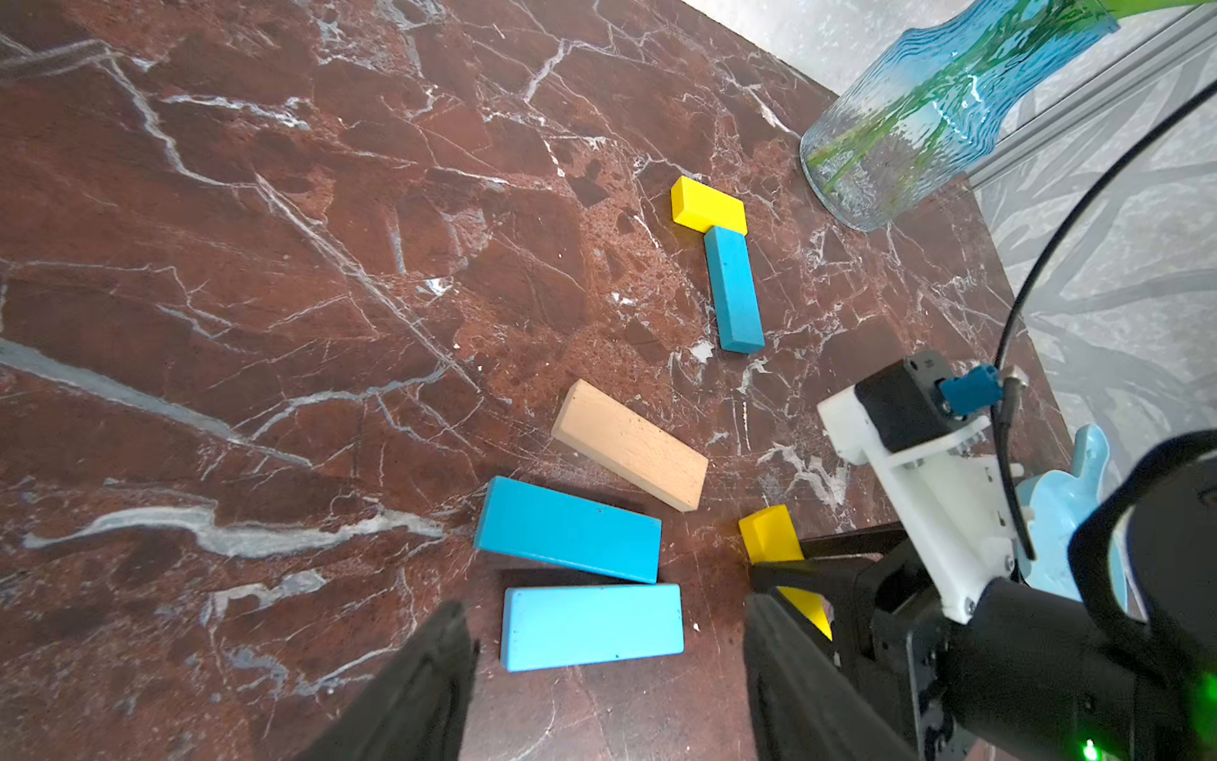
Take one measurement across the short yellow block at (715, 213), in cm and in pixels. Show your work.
Physical size ≈ 6.5 cm
Edge pixels: (671, 195), (746, 227)
Size in the image = sqrt((746 - 671)^2 + (227 - 195)^2) = 82 px
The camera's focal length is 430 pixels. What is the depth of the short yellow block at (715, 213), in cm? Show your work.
Distance from the camera = focal length * physical size / size in the image = 430 * 6.5 / 82 = 34.1 cm
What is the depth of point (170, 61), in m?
0.201
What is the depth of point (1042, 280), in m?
0.621
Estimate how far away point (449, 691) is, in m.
0.083
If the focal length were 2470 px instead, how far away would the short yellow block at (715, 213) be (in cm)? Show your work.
Distance from the camera = focal length * physical size / size in the image = 2470 * 6.5 / 82 = 195.8 cm
